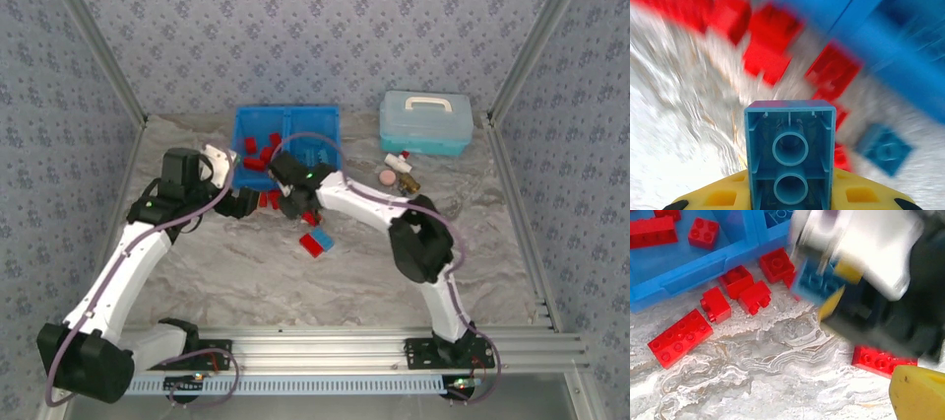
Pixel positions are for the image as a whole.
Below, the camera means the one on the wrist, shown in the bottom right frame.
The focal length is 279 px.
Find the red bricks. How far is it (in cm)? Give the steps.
Position in the image: (679, 338)
Edge pixels: (656, 357), (706, 320)
Span in pixels = sqrt((706 - 656)^2 + (357 - 320)^2) = 62 px
Physical span: about 6.4 cm
Depth = focal length * physical span / span in pixels = 279 * 6.4 / 62 = 28.8 cm
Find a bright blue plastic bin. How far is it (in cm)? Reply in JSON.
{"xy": [684, 280], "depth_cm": 29.4}
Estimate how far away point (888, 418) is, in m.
0.29
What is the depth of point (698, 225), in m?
0.35
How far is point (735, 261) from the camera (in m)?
0.31
